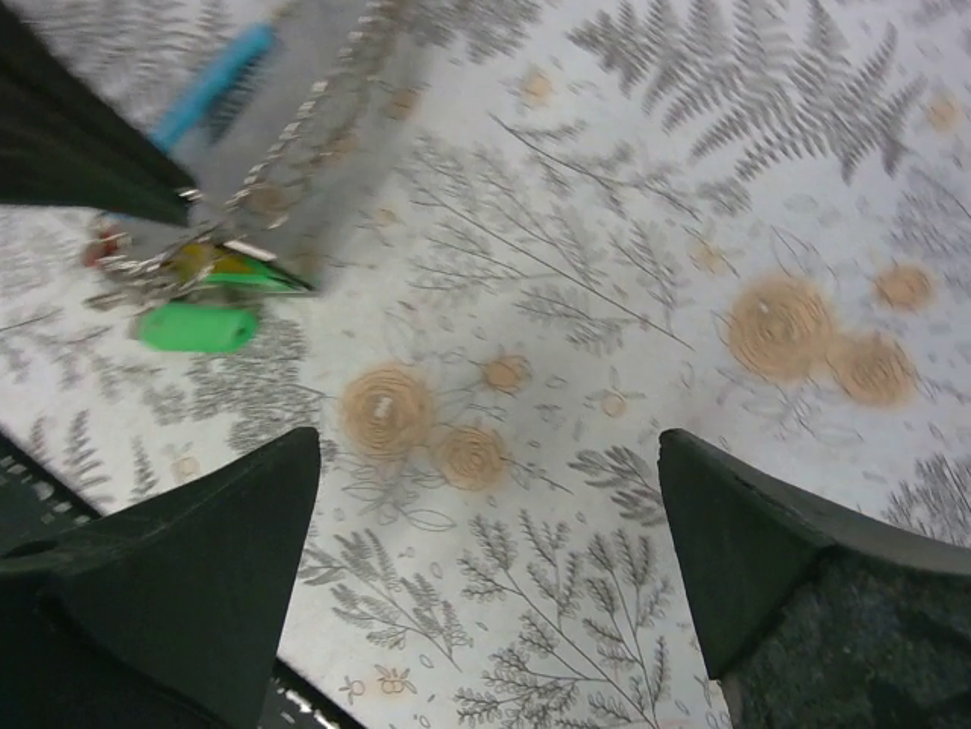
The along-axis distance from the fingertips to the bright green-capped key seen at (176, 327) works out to 0.095 metres.
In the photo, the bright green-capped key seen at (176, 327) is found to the left of the gripper.
